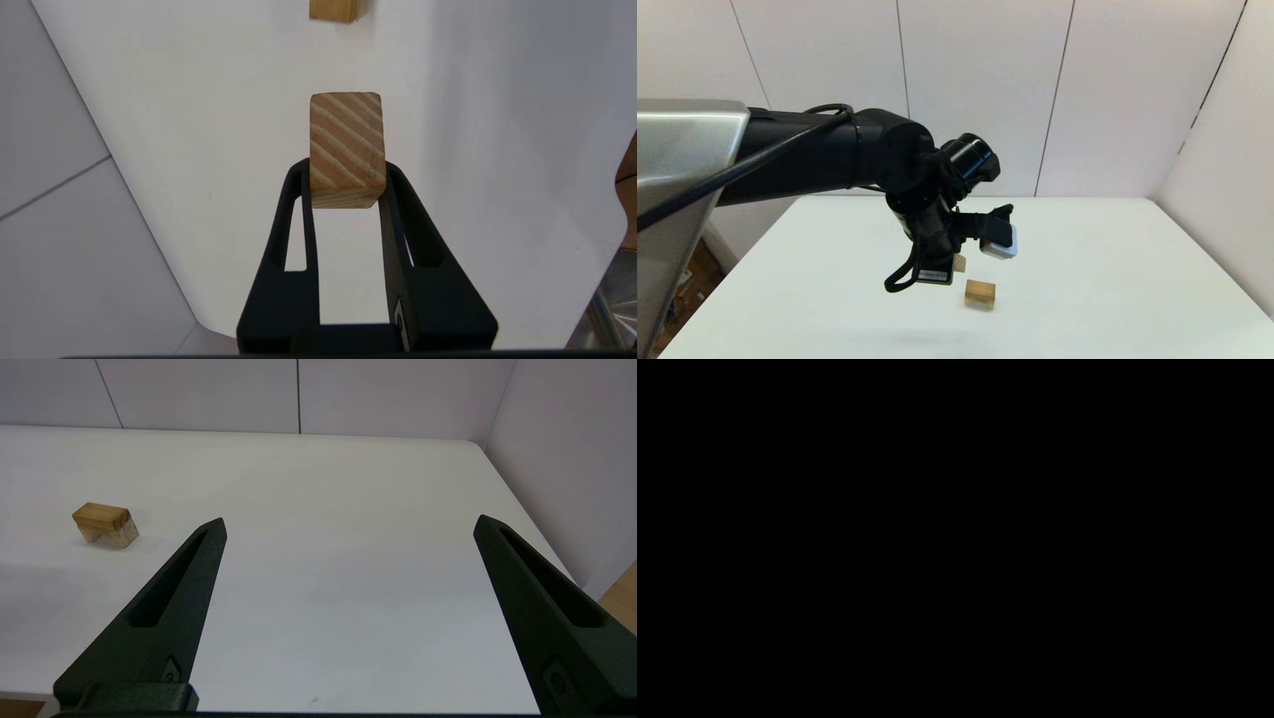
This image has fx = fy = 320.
Query: is the spot at pixel 34,112 more distant from the lens than the rectangular block at 347,145
Result: yes
Query: farther from camera: the spot at pixel 107,111 than the spot at pixel 12,201?
Result: yes
Query: Find the distance between the spot at pixel 526,56 and the camera.
Result: Approximately 22.6 cm.
Query: How do the spot at pixel 435,306 and the spot at pixel 578,302 compare, which is closer to the camera?
Result: The closer one is the spot at pixel 435,306.
Query: Now find how far the spot at pixel 578,302 is from the rectangular block at 347,145.
Result: 36.1 cm or so.
Query: Depth to the spot at pixel 112,125, please.
Result: Estimated at 43.1 cm.
Query: How far is the spot at pixel 107,111 located from the spot at pixel 12,201?
Result: Just about 14.6 cm.
